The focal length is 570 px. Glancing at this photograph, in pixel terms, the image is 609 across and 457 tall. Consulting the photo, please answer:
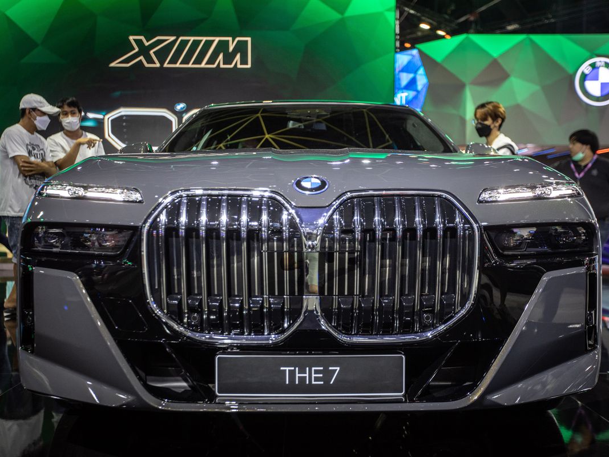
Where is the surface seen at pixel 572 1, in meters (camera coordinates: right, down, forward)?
(6.99, -5.93, 14.79)

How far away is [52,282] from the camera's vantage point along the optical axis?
189cm

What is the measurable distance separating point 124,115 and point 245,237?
5.54 m

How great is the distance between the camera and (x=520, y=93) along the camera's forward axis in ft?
35.7

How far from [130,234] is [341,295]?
71 cm

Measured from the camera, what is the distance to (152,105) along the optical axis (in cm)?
681

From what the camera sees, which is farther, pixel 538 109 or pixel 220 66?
pixel 538 109

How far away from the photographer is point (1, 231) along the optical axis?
7946mm

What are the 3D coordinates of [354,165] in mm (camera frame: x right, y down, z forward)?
(176, -219, 1999)

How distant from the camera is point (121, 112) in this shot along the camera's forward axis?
6809mm

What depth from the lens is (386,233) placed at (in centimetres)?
183

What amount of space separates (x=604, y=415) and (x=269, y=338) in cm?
181

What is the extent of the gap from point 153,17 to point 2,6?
1.84 m

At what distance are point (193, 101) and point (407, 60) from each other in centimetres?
645

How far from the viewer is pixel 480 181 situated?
76.3 inches

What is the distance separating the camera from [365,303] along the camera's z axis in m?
1.82

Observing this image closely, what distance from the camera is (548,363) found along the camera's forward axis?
191 cm

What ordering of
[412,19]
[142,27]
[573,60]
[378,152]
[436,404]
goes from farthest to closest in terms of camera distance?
[412,19] > [573,60] > [142,27] > [378,152] > [436,404]

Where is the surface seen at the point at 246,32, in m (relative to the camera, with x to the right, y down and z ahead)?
(-0.69, -2.33, 6.81)

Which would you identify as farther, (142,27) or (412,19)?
(412,19)

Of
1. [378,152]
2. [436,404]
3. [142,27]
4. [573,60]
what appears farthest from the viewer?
[573,60]

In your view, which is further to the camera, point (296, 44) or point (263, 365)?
point (296, 44)

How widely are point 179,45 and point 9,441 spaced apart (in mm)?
5386
